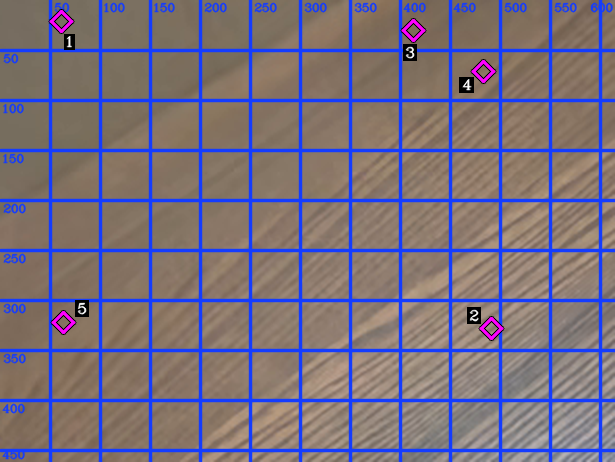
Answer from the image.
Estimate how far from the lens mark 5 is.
43.3 centimeters.
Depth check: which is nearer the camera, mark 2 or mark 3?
Mark 2.
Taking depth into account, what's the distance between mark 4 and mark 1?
35.0 centimeters.
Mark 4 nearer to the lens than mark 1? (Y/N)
Y.
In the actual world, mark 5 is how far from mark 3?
35.7 centimeters.
